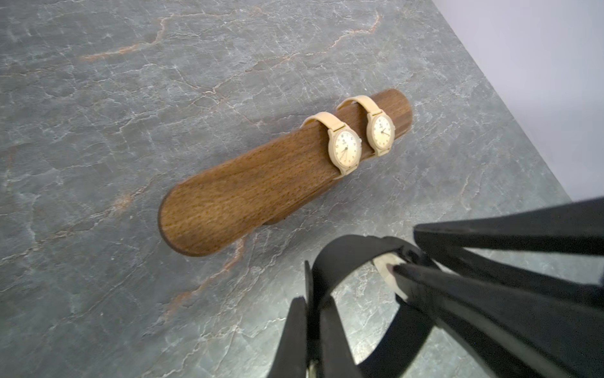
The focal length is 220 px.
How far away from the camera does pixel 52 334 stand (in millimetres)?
163

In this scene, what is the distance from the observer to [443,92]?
0.408 meters

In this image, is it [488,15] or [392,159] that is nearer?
[392,159]

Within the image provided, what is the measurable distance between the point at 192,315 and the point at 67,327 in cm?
8.5

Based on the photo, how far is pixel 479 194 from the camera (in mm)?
337

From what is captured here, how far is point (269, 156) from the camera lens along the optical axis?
0.539 ft

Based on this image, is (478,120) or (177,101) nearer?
(177,101)

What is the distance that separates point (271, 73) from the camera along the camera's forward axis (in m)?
0.306

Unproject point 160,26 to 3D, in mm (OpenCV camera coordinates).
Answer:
(-184, -196, 282)

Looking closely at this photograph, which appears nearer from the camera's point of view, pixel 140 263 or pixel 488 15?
pixel 140 263

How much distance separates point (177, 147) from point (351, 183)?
20.5 centimetres

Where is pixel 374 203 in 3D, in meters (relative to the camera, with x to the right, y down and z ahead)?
(0.093, 0.017, 0.277)

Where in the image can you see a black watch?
(342, 255)

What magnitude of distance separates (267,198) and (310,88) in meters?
0.217

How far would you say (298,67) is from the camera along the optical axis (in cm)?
32.5

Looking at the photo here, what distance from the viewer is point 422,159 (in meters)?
0.329

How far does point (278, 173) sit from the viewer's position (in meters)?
0.165

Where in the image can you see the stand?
[262, 184]

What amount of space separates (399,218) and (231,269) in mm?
210
